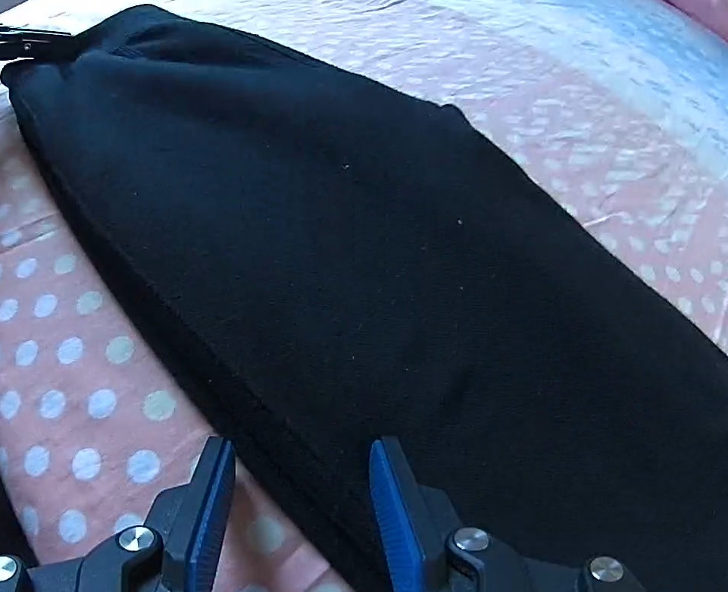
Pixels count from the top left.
I need the actual distance from point [38, 254] to point [624, 520], not the on-screen one. Give it in cm.

22.7

Please report the distance between the lens and point [573, 44]. Give it in cm.

37.5

Is point [284, 223] nearer than 7 centimetres to the camera or not? (yes/no)

no

Is the gap between the camera and point [624, 520] smaller than 7 centimetres? (yes/no)

no

I want to know how far point [38, 254] is from the camera. Give it in cm.

14.8

